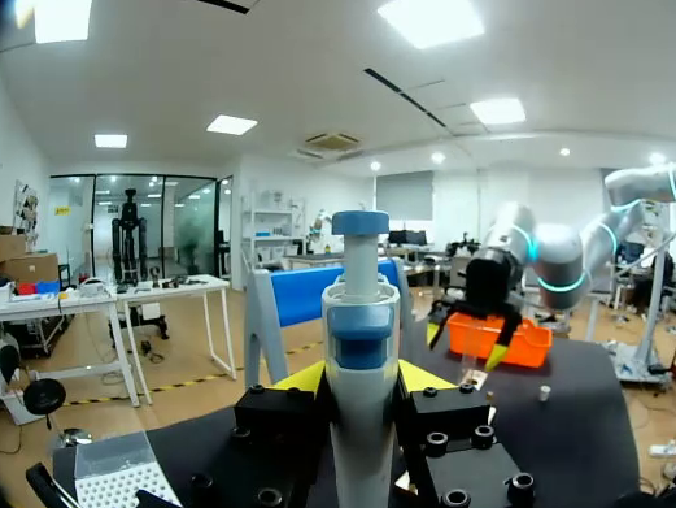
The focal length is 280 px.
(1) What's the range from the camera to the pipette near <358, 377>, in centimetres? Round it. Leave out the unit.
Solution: 8
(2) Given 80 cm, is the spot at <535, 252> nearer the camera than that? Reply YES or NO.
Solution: YES
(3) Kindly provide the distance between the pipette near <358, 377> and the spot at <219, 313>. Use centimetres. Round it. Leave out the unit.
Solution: 385
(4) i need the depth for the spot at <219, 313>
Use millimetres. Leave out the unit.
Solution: 3478
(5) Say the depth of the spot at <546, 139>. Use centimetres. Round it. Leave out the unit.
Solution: 285
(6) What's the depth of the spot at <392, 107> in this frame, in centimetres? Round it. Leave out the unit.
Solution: 299
